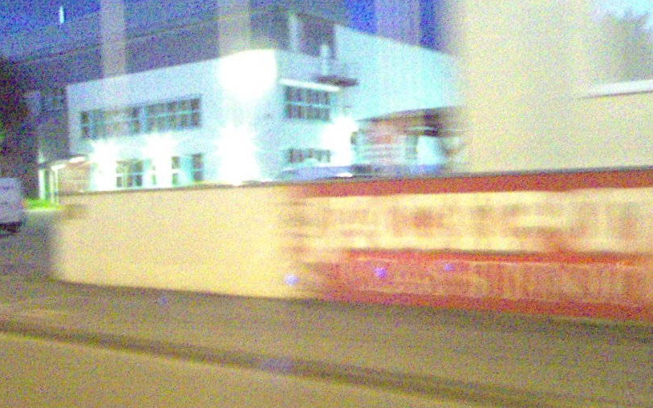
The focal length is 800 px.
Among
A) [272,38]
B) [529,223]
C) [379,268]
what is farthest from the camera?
[272,38]

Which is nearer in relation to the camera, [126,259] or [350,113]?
[126,259]

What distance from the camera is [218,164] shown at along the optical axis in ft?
156

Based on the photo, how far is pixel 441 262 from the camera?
8893 mm

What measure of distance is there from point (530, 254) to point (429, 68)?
54664 mm

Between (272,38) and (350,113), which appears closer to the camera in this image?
(272,38)

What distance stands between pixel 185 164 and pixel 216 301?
129ft

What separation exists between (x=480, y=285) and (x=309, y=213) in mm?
2292

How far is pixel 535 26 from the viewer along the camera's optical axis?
1074cm

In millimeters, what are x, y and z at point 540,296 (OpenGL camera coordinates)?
(2126, -896, -8300)

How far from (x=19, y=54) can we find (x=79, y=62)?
7047 millimetres

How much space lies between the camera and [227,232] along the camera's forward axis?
10599mm

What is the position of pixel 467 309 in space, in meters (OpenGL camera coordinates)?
(1.48, -1.10, -8.76)

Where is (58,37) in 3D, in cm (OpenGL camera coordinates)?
(-1928, 1164, -5577)

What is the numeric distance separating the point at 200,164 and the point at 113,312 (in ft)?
132

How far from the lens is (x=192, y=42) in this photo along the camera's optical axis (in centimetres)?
4854

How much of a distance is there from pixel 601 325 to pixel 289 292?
3.74 meters

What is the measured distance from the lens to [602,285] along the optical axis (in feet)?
26.3

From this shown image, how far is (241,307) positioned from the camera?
33.9 feet

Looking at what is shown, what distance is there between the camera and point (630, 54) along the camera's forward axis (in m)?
10.5

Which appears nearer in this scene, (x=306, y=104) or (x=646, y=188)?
(x=646, y=188)

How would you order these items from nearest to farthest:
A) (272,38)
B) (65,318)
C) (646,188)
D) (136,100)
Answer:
(646,188) → (65,318) → (272,38) → (136,100)

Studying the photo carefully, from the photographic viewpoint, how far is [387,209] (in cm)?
923
